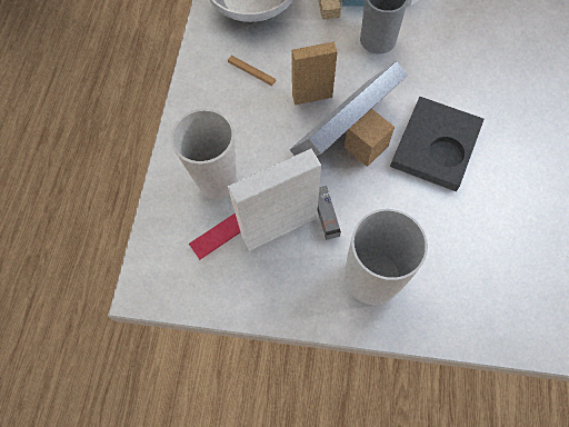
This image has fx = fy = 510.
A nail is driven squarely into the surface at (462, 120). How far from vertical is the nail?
0 deg
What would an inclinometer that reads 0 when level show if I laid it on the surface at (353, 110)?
26 deg
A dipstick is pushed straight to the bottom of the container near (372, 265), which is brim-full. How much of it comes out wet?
0.114 m
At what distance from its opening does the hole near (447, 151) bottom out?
0.011 m
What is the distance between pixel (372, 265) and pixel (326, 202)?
0.090 m
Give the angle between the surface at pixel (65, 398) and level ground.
0 deg
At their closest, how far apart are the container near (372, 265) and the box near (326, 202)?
0.028 m
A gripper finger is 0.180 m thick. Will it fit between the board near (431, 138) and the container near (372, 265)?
no
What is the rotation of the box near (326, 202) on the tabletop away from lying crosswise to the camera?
76 deg
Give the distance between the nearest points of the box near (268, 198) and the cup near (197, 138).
0.046 m
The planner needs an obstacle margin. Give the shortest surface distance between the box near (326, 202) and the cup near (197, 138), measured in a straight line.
0.093 m
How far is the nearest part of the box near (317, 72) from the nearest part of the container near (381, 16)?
0.081 m
